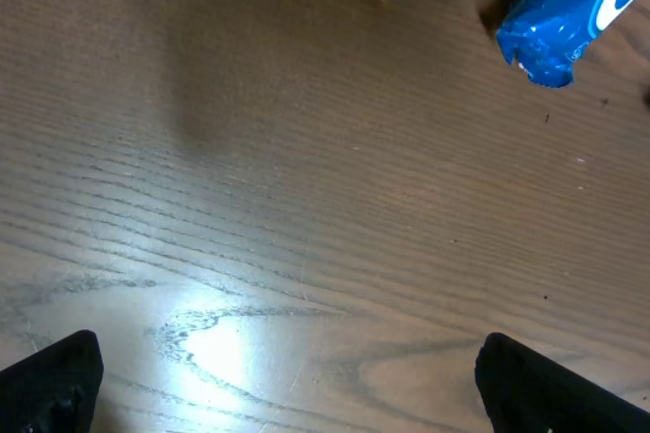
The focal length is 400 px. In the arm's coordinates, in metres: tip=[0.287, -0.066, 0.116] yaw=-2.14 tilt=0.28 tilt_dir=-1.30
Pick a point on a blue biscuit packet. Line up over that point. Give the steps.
Blue biscuit packet: at (554, 23)
Going straight down, the gripper lands at: (240, 218)
Offset right in the image ≈ 0.143 m
Offset up in the image ≈ 0.099 m
Image right, in the arm's axes = (cos(yaw), sin(yaw)) = (cos(-2.14), sin(-2.14)) = (-0.539, -0.842)
Image up, in the arm's axes = (-sin(yaw), cos(yaw)) = (0.842, -0.539)
Move = offset right × image right + offset up × image up = 0.143 × (-0.539, -0.842) + 0.099 × (0.842, -0.539) = (0.006, -0.174) m
Target = tip + move = (0.287, -0.066) + (0.006, -0.174) = (0.293, -0.240) m
Length of the move = √(0.006² + (-0.174)²) = 0.174 m
Already lined up (within 0.02 m)? 0.174 ≥ 0.02, so no
